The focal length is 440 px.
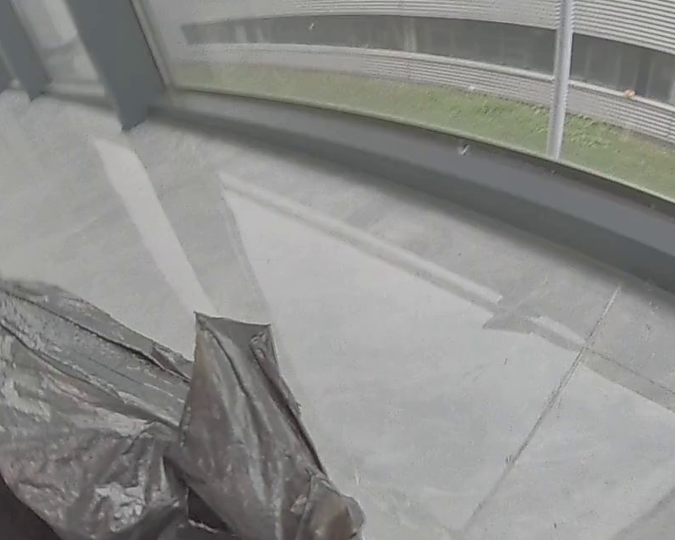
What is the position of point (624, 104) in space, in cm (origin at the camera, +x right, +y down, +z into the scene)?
(29.5, -17.8, 39.4)

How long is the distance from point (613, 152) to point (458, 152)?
18.9 centimetres

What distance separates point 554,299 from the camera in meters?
0.401

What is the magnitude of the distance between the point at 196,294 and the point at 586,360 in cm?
42.6

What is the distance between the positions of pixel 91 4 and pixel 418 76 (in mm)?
773

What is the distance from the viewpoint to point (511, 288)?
423 millimetres

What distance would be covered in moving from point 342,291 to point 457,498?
0.799ft

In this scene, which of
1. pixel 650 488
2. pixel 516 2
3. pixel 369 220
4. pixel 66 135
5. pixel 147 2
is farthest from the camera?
pixel 66 135

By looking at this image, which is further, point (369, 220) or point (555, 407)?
point (369, 220)

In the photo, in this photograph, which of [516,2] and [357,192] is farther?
[357,192]

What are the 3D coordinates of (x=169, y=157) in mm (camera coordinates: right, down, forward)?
(-330, -226, 828)

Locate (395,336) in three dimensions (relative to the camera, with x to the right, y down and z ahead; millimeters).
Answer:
(55, 63, 409)

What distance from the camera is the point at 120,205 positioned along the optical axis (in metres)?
0.725

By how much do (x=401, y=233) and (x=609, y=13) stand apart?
0.326 m

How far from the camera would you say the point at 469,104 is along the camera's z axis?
53.1 centimetres

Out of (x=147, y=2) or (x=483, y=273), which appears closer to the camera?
(x=483, y=273)

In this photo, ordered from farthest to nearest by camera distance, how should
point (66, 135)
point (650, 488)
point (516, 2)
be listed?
1. point (66, 135)
2. point (516, 2)
3. point (650, 488)

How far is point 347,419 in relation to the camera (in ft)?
1.168

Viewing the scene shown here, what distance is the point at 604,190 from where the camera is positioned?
0.439m

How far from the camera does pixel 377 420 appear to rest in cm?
35.0

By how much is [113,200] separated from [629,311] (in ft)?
2.642

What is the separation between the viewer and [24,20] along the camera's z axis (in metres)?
1.512

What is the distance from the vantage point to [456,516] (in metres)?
0.278
